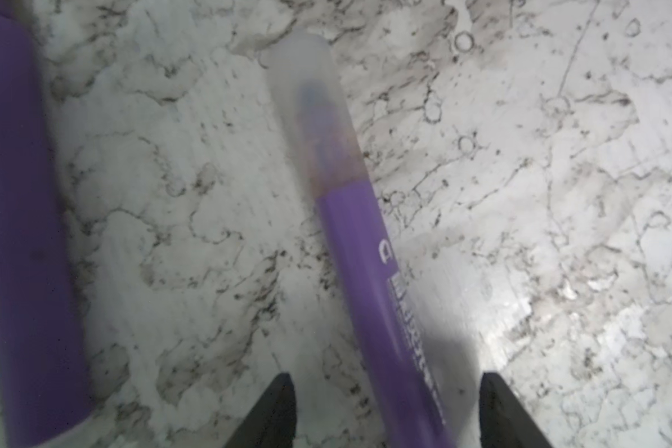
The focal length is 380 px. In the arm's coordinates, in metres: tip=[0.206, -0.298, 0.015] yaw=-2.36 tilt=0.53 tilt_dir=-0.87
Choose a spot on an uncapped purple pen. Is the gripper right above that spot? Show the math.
Uncapped purple pen: pixel (12, 212)
Spot straight below the gripper: (383, 389)
Gap right in the image ~ -0.086 m
Gap up in the image ~ 0.042 m
Image right, in the arm's axes = (cos(yaw), sin(yaw)) = (cos(-2.36), sin(-2.36)) = (-0.710, -0.704)
Image up, in the arm's axes = (-sin(yaw), cos(yaw)) = (0.704, -0.710)
Move = gap right * image right + gap up * image up = -0.086 * (-0.710, -0.704) + 0.042 * (0.704, -0.710) = (0.091, 0.031) m
Target = tip + move = (0.206, -0.298) + (0.091, 0.031) = (0.297, -0.267) m
Distance to move = sqrt(0.091**2 + 0.031**2) = 0.096 m
Lined up (within 0.02 m)? 0.096 >= 0.02, so no
